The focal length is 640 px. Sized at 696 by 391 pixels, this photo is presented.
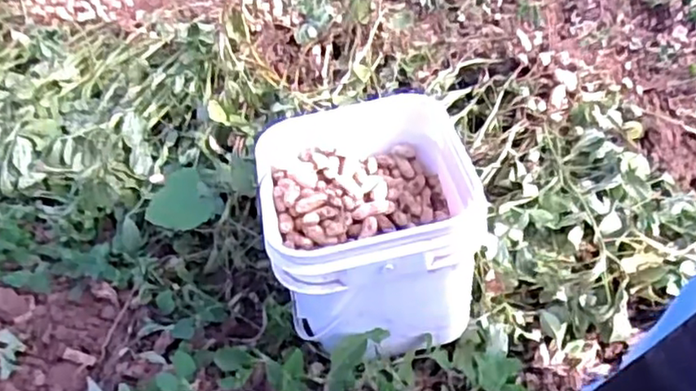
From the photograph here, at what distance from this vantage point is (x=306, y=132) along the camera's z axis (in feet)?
2.283

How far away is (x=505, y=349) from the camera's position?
70.6 cm

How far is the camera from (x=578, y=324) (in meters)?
0.722

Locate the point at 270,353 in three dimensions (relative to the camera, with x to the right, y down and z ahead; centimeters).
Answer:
(-8.3, 17.0, 69.0)

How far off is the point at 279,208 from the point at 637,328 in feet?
1.416

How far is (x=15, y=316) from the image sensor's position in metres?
0.716

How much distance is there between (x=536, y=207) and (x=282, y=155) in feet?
1.029

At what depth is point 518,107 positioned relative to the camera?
2.741 ft

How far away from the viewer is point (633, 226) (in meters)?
0.737

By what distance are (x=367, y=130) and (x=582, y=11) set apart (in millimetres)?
928

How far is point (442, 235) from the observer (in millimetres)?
569

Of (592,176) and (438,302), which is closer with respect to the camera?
(438,302)

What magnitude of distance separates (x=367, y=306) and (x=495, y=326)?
0.185 metres

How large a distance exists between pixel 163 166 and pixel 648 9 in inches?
43.64

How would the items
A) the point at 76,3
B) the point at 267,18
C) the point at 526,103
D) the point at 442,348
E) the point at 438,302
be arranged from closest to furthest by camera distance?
1. the point at 438,302
2. the point at 442,348
3. the point at 526,103
4. the point at 267,18
5. the point at 76,3

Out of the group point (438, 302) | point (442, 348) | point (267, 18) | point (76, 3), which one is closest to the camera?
point (438, 302)

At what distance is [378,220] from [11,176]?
55.8cm

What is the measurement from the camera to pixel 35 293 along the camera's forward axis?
29.07 inches

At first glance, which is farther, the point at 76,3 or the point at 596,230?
the point at 76,3

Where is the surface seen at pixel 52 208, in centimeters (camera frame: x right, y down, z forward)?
(-39.5, 1.7, 85.6)

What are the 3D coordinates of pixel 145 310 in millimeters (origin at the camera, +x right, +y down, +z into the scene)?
(-228, 130, 720)

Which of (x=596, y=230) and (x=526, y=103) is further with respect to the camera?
(x=526, y=103)

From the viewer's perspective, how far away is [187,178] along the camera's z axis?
68.4 cm
